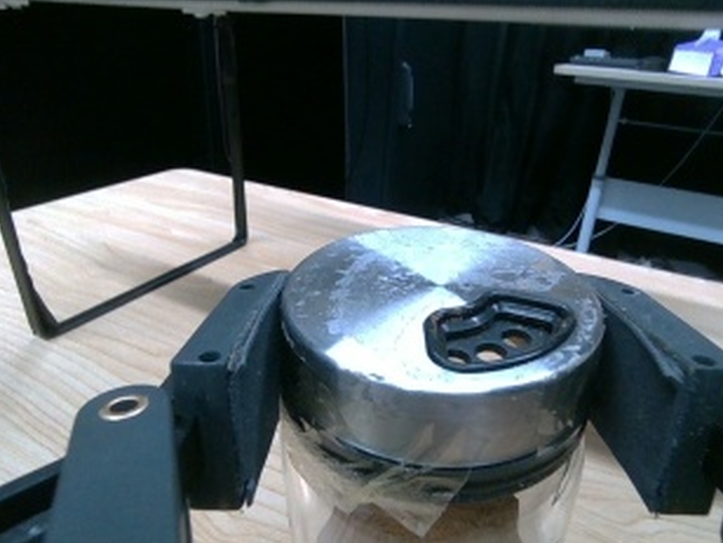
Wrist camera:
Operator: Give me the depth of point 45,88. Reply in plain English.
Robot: Approximately 1163 millimeters.
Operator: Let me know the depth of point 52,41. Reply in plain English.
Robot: About 1150 millimeters from the camera.
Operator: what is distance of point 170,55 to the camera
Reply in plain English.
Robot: 1417 millimeters or so.
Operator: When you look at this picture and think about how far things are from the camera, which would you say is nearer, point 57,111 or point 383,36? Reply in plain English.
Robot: Point 57,111, it seems.
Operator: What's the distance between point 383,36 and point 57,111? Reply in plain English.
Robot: 872 millimeters or so.
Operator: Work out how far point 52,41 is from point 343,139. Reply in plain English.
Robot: About 736 millimeters, straight-line.
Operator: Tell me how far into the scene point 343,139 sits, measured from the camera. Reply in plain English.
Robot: It's roughly 1514 millimeters from the lens.
